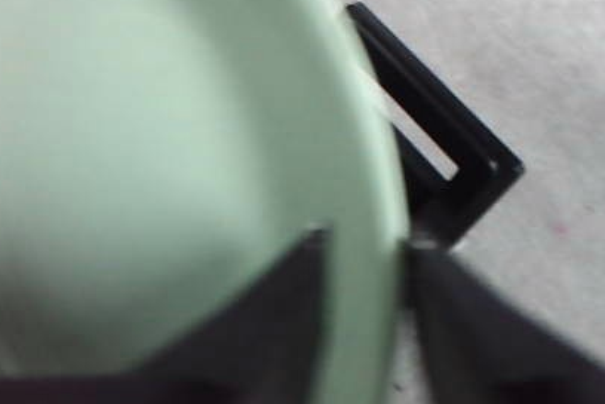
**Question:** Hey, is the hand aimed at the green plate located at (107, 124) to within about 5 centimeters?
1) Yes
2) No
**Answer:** 2) No

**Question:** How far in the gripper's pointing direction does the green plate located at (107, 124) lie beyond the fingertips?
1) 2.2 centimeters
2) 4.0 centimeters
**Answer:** 2) 4.0 centimeters

